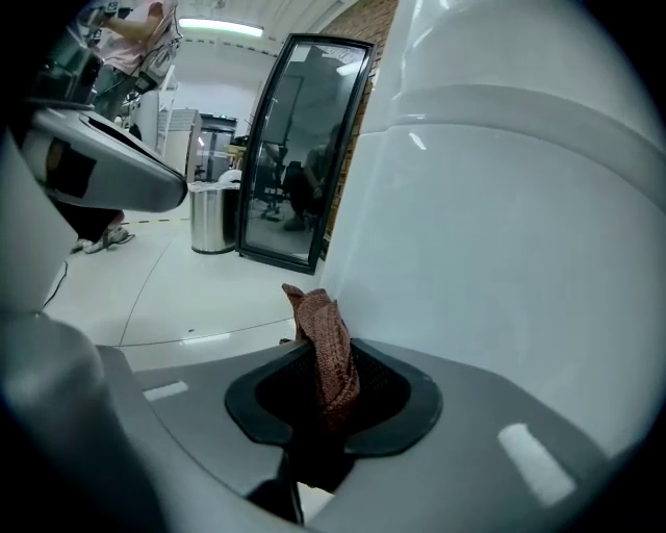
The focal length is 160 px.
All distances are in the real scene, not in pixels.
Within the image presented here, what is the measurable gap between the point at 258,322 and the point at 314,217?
420 mm

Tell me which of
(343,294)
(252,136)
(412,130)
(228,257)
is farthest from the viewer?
(228,257)

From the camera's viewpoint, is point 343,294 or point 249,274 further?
point 249,274

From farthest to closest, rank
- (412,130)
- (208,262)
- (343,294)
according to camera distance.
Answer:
(208,262), (343,294), (412,130)

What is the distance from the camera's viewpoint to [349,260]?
0.393 ft

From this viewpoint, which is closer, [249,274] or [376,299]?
[376,299]

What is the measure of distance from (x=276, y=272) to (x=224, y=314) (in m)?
0.293

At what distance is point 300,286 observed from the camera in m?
0.584

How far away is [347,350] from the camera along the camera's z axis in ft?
0.278

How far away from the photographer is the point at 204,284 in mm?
439

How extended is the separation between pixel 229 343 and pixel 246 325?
66mm

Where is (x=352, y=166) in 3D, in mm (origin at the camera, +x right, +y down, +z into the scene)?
(12, -68, 101)

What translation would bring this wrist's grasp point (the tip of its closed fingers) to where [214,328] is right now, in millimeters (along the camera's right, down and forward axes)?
(-296, 114, 213)

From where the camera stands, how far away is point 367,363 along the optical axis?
7.5cm

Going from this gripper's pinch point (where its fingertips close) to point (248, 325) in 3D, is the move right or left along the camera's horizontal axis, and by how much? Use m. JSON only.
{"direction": "left", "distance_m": 0.222}

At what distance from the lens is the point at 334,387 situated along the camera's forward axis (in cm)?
6.9

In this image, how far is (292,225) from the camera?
0.612 meters

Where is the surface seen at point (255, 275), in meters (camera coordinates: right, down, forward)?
(-0.314, 0.052, 0.573)

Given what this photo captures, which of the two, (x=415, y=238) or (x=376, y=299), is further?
(x=376, y=299)

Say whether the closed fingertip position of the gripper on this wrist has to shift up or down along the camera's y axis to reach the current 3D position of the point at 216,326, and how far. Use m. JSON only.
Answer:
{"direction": "down", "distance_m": 0.111}

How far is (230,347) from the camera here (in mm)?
292

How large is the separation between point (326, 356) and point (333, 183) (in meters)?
0.553

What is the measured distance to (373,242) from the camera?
90mm

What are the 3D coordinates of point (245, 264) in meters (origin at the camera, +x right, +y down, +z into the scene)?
(-0.390, 0.012, 0.620)

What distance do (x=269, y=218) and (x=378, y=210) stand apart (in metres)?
0.613

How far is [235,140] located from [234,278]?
2.162 meters

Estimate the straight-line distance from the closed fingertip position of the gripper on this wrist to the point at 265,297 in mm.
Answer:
438
